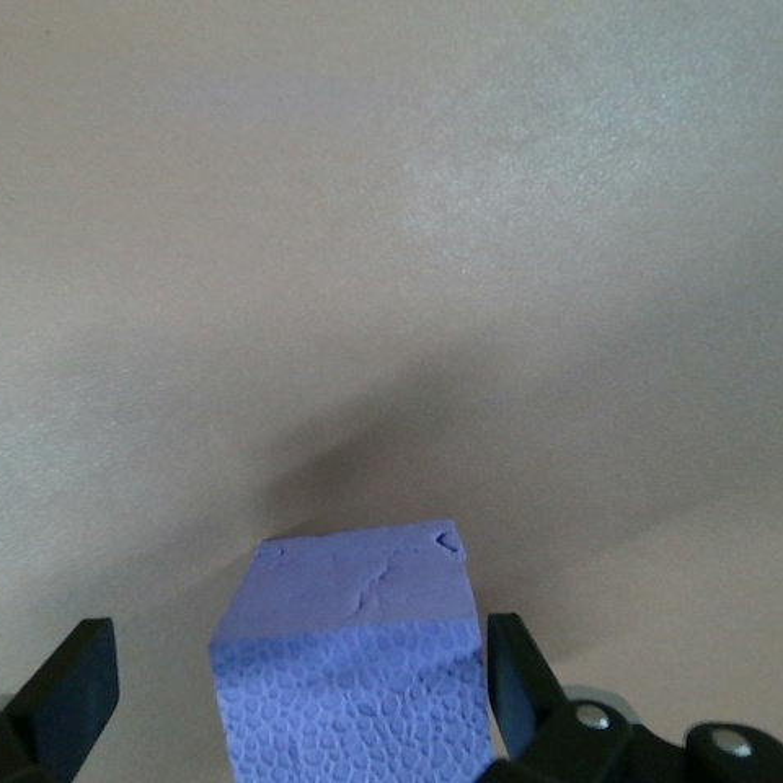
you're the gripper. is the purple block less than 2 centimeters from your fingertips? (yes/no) No
